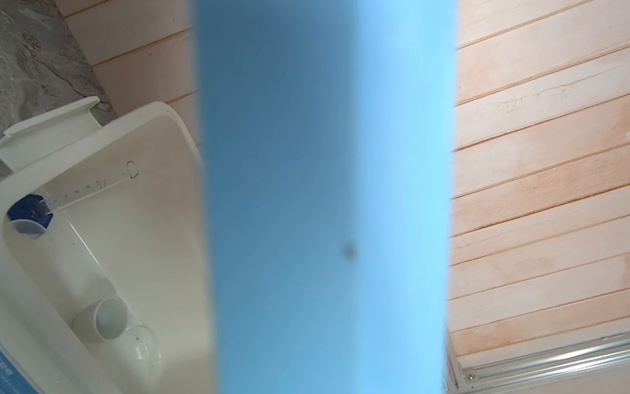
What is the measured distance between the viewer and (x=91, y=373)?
10.16 inches

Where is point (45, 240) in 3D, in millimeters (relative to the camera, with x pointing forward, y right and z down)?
(440, -284, 41)

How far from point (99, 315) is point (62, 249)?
0.080 meters

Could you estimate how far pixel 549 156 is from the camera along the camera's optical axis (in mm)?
556

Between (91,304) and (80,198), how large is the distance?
0.379 ft

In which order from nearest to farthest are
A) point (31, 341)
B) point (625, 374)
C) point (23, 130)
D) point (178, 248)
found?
point (31, 341)
point (23, 130)
point (178, 248)
point (625, 374)

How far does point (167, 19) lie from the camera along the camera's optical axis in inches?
20.94

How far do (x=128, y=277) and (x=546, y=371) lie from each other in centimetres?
71.1

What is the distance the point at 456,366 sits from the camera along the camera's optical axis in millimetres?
689

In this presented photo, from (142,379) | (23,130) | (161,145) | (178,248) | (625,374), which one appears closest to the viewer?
(23,130)

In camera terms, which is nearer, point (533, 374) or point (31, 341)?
point (31, 341)

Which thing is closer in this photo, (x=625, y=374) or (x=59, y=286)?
(x=59, y=286)

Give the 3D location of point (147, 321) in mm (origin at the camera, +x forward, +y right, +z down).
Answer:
(517, -209, 146)

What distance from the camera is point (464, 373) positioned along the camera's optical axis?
72.0 cm

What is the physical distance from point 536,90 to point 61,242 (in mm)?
643

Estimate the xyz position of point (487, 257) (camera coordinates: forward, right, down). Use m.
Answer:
(0.638, 0.304, 0.100)

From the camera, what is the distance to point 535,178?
22.56 inches

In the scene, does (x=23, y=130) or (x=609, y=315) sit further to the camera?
(x=609, y=315)

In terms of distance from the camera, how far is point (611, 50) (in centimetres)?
48.5

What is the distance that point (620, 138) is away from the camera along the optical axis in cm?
53.1

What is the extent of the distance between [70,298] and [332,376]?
1.589 ft

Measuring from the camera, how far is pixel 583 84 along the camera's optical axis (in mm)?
508

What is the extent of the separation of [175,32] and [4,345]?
41.0cm
